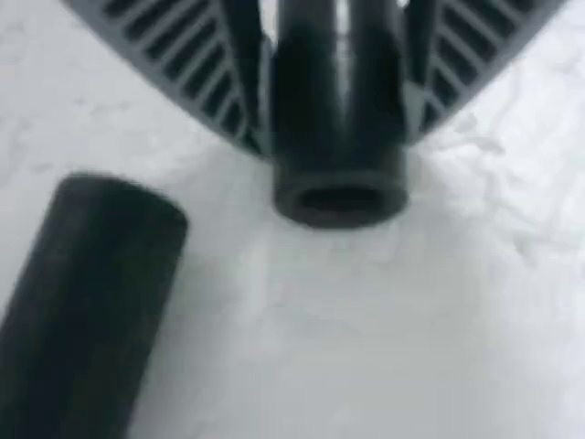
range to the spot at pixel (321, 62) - 9.0 centimeters
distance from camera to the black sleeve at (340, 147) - 8.7 centimeters
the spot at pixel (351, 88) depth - 8.8 centimeters
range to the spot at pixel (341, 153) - 8.7 centimeters
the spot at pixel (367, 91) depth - 8.9 centimeters
